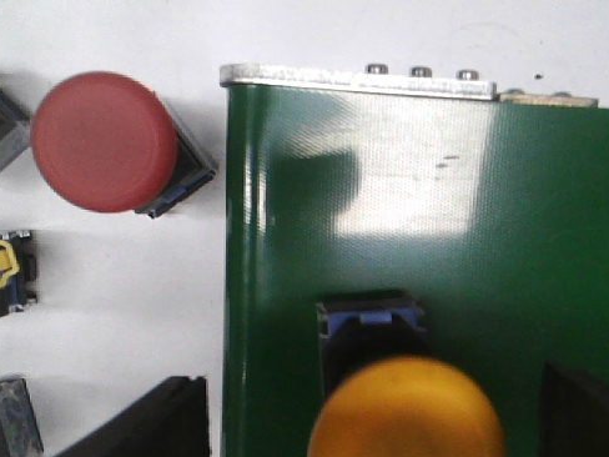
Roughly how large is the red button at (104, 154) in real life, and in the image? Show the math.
Real size ≈ 3.8 cm
Edge pixels: (104, 73), (104, 211)
Size in the image = 211 − 73 = 138 px
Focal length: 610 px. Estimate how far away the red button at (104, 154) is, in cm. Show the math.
Distance = focal length × real size / size in the image = 610 × 3.8 / 138 = 16.8 cm
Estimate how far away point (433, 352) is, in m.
0.194
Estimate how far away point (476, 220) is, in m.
0.189
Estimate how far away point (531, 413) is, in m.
0.199
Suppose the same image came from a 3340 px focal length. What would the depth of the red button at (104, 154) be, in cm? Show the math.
Distance = focal length × real size / size in the image = 3340 × 3.8 / 138 = 92.0 cm
